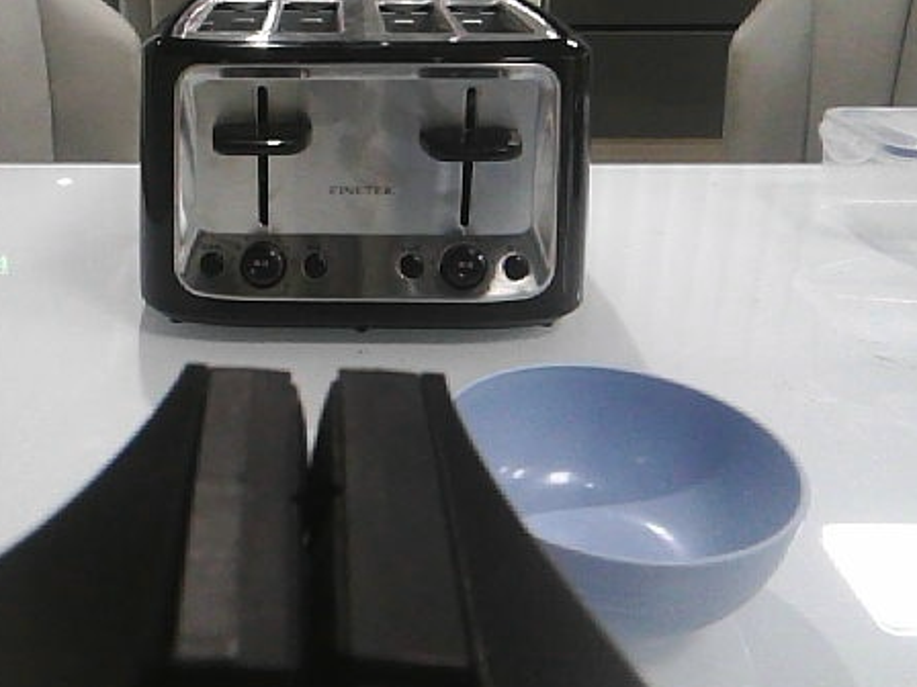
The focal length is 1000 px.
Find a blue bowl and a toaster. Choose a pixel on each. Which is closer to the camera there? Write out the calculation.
Blue bowl: pixel (629, 491), depth: about 43.0 cm
Toaster: pixel (365, 158), depth: about 56.3 cm
Compare the depths: 43.0 < 56.3
Closer to the camera: blue bowl
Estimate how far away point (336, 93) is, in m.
0.55
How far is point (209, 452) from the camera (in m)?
0.10
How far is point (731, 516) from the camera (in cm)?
39.2
